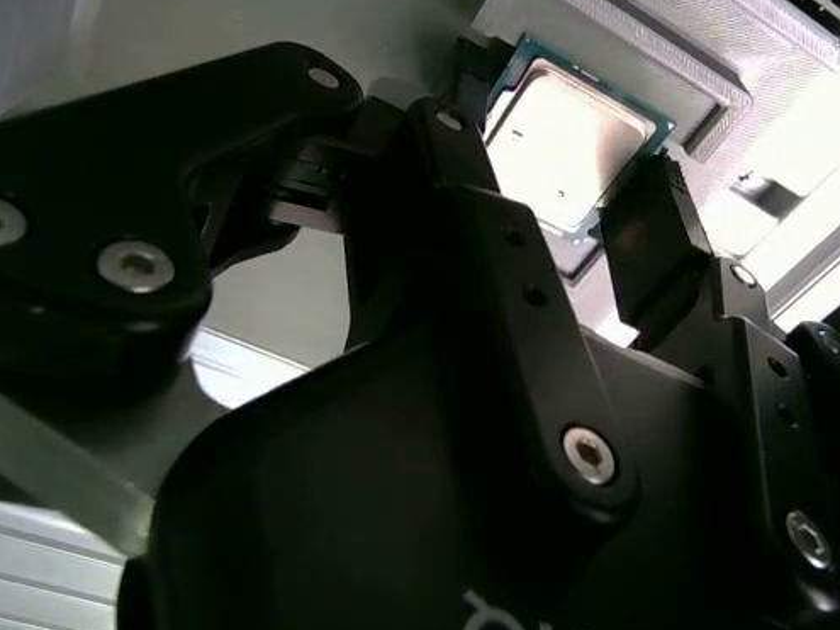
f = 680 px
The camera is 140 millimetres above the table.
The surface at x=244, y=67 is 44 millimetres above the table.
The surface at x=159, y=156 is 72 millimetres above the table.
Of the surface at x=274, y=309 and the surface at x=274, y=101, the surface at x=274, y=309 is lower.
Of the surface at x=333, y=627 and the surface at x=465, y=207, the surface at x=465, y=207 is lower.
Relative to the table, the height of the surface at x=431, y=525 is 106 millimetres.
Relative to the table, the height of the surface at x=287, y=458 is 103 millimetres.
